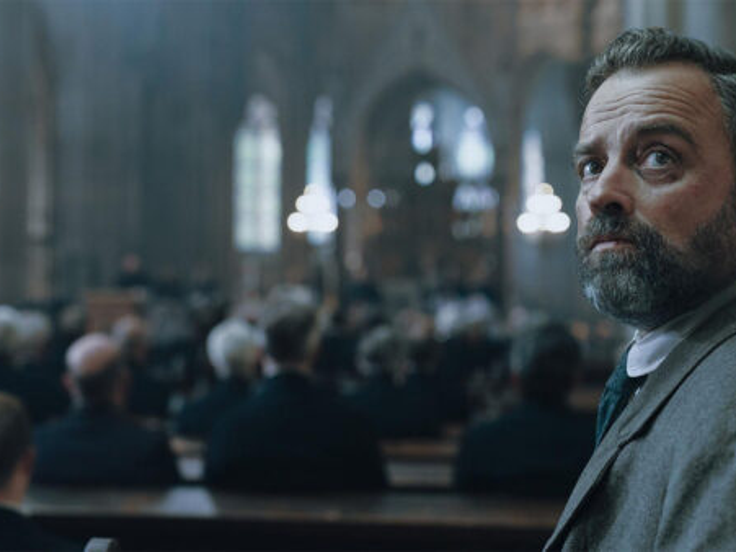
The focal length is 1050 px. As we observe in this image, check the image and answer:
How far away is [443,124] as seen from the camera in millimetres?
32203

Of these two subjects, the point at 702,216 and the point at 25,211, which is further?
the point at 25,211

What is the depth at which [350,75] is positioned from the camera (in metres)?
27.1

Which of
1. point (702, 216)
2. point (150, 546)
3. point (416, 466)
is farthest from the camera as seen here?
point (416, 466)

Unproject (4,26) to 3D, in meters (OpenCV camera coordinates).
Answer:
(-6.09, -4.16, 17.67)

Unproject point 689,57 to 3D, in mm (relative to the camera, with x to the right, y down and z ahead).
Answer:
(527, -357, 1724)

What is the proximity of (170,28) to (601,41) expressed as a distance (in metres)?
8.91

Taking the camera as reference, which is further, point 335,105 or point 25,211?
point 335,105

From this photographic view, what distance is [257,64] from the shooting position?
1212 inches

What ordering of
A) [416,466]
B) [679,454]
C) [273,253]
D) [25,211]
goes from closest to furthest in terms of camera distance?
[679,454], [416,466], [25,211], [273,253]

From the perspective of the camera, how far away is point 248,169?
106 ft

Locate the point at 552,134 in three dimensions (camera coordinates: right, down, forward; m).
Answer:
(4.95, -3.79, 28.23)

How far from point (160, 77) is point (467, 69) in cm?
857

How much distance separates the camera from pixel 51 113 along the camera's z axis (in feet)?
78.9

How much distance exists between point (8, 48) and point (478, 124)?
1580 cm

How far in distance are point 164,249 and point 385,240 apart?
6.75 m

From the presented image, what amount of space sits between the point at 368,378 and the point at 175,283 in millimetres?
11051

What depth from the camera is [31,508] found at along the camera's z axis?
12.7 ft

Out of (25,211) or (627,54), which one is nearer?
(627,54)

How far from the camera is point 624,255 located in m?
1.68

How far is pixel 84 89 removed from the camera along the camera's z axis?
19.6 meters

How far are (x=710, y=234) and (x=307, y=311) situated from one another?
3100 mm

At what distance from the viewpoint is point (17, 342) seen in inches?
270
